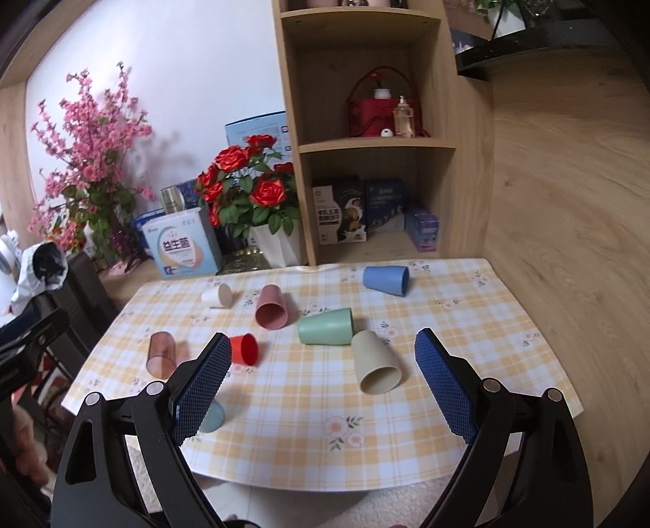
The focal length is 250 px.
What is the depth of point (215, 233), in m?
0.90
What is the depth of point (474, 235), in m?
0.65
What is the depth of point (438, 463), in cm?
25.1
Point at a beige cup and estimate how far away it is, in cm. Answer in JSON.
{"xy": [384, 376], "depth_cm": 39.4}
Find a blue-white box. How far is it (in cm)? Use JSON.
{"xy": [181, 241], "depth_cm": 79.1}
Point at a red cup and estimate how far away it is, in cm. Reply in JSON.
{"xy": [271, 314], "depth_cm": 57.4}
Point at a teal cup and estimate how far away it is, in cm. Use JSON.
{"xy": [330, 327], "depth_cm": 46.0}
